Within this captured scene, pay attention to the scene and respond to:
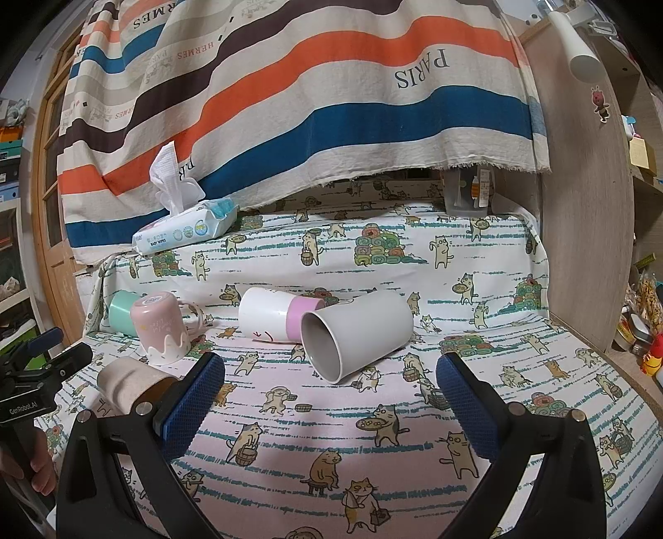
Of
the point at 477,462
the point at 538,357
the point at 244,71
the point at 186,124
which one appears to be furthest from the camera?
the point at 186,124

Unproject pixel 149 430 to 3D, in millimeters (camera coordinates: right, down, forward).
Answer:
(-54, 45, 51)

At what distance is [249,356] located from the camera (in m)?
0.33

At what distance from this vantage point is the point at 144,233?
384mm

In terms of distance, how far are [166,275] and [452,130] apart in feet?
1.79

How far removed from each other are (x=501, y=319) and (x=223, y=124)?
61.4 cm

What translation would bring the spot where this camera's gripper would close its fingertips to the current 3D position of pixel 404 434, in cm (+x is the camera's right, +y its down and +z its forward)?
(6.0, 9.4, 5.2)

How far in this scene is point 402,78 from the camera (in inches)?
12.27

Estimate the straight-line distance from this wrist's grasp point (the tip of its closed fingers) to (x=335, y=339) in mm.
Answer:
100

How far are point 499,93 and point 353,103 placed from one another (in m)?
0.22

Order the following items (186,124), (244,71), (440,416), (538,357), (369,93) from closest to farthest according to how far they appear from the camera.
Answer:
(440,416) → (538,357) → (369,93) → (244,71) → (186,124)

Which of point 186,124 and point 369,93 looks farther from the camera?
point 186,124

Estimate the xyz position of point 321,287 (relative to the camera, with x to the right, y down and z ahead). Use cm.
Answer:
(-1.5, 1.2, 39.3)

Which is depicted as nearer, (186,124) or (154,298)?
(154,298)

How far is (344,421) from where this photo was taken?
0.678 ft

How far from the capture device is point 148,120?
13.36 inches

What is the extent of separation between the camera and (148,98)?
0.32 metres

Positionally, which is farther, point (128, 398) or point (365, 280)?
point (365, 280)

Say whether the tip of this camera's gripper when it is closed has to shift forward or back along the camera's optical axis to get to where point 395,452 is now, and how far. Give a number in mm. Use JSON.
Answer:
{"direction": "forward", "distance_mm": 35}

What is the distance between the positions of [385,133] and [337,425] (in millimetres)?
379

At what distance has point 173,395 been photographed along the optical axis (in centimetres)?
6.9

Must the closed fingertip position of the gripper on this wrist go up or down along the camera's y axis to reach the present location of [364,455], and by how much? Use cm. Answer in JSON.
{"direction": "down", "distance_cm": 10.3}

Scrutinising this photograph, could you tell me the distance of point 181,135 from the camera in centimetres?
40.5

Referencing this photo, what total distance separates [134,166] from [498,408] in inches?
24.99

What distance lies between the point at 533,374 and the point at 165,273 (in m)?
0.61

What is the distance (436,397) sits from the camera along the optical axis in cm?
21.8

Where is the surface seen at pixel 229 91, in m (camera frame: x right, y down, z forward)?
(-0.187, -0.346, 0.344)
